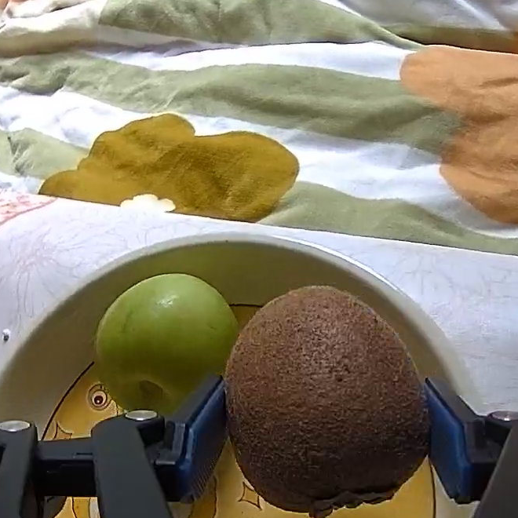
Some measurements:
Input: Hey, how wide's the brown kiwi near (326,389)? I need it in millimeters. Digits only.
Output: 43
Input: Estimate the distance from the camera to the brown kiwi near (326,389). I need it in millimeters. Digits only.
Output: 115
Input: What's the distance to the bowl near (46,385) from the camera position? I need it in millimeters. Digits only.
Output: 225
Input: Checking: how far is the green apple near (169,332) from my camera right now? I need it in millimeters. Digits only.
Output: 190
